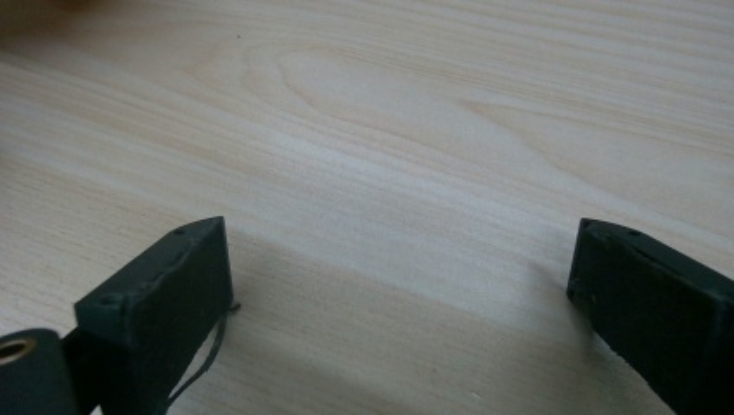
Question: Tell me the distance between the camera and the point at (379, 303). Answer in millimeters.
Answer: 98 mm.

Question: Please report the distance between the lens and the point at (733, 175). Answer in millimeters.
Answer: 115 mm.

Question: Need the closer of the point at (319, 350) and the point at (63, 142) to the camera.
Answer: The point at (319, 350).

